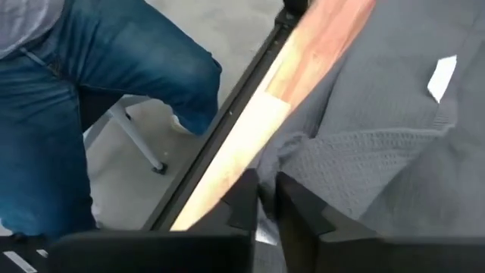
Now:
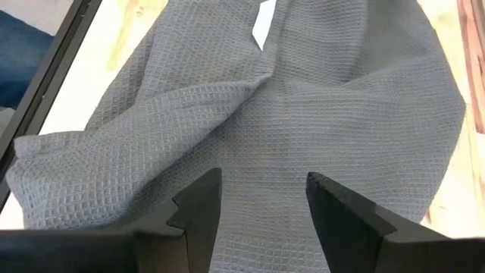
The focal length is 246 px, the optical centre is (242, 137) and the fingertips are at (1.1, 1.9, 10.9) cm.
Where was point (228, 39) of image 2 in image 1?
[403, 91]
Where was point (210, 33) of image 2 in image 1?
[386, 84]
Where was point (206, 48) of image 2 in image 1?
[382, 97]
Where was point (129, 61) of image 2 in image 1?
[308, 98]
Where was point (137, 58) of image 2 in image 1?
[316, 97]
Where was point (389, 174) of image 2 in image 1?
out of view
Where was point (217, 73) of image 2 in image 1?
[392, 119]
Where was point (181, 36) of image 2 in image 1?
[361, 83]
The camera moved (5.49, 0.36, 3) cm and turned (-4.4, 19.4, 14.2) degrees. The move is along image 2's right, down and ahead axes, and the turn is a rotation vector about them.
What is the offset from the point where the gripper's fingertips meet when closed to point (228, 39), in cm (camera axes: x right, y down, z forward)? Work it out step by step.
In image 1: (403, 91)
Lens distortion: small
Corrected for the turn = (403, 91) rotated by (4.4, -19.4, -14.2) degrees = (289, 54)
Disparity in x = 289 - 228 = 61 px
Pixels from centre = 289 - 242 = 47 px
Depth = (focal length * move right - pixels from centre * move ahead) / disparity = (246 * 5.49 - 47 * 3) / 61 = (1350.54 - 141) / 61 = 1209.54 / 61 = 19.8 cm
Right of the camera = (x - centre x) * depth / focal length = (228 - 242) * 19.8 / 246 = -1.1 cm
Down from the camera = (y - centre y) * depth / focal length = (39 - 137) * 19.8 / 246 = -7.9 cm
Offset = (right, down, depth) - fingertips = (-1.1, -7.9, 19.8) - (1.1, 1.9, 10.9) = (-2.2, -9.8, 8.9) cm
If I closed now, would that point be between the fingertips? no
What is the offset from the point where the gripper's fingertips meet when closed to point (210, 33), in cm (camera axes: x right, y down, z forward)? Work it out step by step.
In image 1: (386, 84)
Lens distortion: small
Corrected for the turn = (386, 84) rotated by (4.4, -19.4, -14.2) degrees = (275, 50)
Disparity in x = 275 - 210 = 65 px
Pixels from centre = 275 - 242 = 33 px
Depth = (focal length * move right - pixels from centre * move ahead) / disparity = (246 * 5.49 - 33 * 3) / 65 = (1350.54 - 99) / 65 = 1251.54 / 65 = 19.3 cm
Right of the camera = (x - centre x) * depth / focal length = (210 - 242) * 19.3 / 246 = -2.5 cm
Down from the camera = (y - centre y) * depth / focal length = (33 - 137) * 19.3 / 246 = -8.2 cm
Offset = (right, down, depth) - fingertips = (-2.5, -8.2, 19.3) - (1.1, 1.9, 10.9) = (-3.6, -10.1, 8.4) cm
If I closed now, would that point be between the fingertips? no
